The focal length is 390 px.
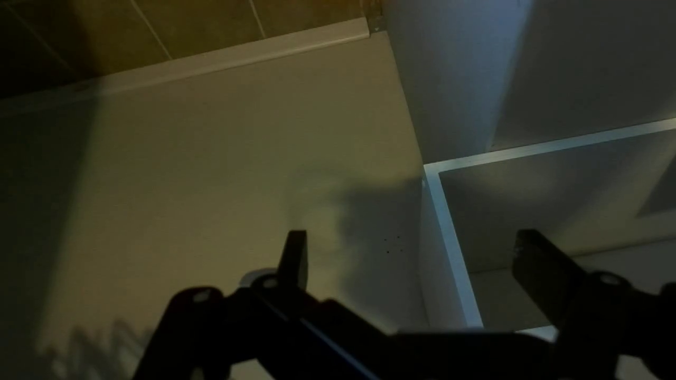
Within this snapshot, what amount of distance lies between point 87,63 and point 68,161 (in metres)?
0.350

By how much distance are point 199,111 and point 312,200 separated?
47.6 centimetres

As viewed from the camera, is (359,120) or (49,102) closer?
(359,120)

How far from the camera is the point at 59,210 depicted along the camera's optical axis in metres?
1.006

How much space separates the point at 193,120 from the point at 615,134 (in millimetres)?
999

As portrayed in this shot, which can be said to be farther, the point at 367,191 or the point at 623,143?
the point at 367,191

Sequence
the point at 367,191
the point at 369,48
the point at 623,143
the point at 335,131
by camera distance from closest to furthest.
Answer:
the point at 623,143
the point at 367,191
the point at 335,131
the point at 369,48

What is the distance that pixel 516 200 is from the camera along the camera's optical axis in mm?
499

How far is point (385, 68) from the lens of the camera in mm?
1084

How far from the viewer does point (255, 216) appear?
2.959 feet

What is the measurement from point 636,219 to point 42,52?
1556mm

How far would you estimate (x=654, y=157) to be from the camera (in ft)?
1.443

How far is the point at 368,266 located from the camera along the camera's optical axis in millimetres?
790

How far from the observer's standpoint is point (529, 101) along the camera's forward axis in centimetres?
41.1

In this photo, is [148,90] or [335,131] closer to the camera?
[335,131]

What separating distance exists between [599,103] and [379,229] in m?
0.488

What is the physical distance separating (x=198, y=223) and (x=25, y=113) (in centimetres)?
81.4

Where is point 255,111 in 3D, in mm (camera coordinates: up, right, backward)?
(224, -234, -1078)

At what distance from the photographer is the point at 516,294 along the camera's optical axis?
0.700m

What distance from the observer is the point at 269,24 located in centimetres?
119.8

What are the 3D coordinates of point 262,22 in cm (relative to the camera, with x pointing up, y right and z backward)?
(52.1, -23.7, -119.2)

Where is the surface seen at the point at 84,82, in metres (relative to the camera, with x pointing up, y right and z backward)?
(0.361, -0.834, -1.271)

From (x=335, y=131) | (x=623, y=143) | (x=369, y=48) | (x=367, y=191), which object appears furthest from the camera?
(x=369, y=48)
